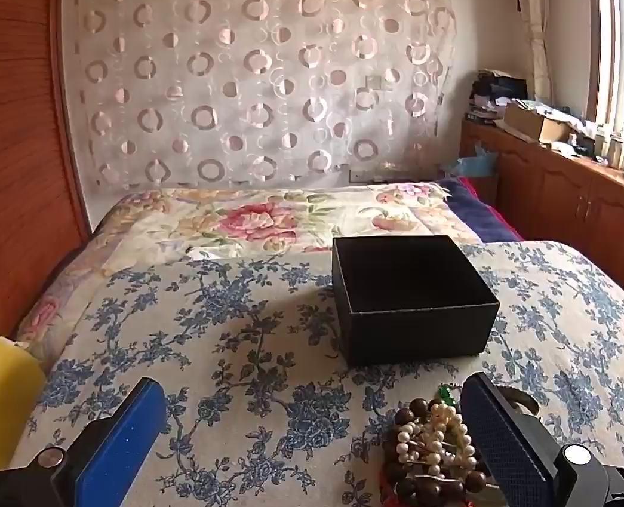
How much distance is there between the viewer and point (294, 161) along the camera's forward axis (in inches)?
85.33

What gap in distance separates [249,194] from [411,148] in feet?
3.971

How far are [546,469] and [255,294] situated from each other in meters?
0.350

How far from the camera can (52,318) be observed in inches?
25.93

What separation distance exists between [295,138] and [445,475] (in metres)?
2.093

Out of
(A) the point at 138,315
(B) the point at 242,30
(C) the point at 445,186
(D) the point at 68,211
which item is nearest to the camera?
(A) the point at 138,315

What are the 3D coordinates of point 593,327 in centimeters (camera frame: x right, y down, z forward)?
(31.5, 7.7, 31.6)

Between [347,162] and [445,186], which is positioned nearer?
[445,186]

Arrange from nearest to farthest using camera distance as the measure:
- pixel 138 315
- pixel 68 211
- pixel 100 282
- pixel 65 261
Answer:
pixel 138 315, pixel 100 282, pixel 65 261, pixel 68 211

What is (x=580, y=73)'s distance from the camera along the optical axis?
148.1cm

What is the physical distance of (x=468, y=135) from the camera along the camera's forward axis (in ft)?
6.949

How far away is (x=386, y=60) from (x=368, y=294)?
1986 millimetres

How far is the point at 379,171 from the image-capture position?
2243 mm

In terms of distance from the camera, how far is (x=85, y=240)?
3.947ft

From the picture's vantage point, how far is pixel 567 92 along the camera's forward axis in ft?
5.303

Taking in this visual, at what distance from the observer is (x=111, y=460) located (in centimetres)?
6.7

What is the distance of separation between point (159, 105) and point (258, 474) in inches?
83.49

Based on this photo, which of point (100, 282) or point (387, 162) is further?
point (387, 162)

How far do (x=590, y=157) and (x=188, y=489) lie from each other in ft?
6.640

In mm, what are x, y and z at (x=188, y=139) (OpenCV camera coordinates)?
(-717, -674, 2000)

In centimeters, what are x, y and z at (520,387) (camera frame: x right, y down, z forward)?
(17.7, 11.0, 26.0)

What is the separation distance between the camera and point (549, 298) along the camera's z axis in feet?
1.211

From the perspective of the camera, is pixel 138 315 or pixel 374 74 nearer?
pixel 138 315
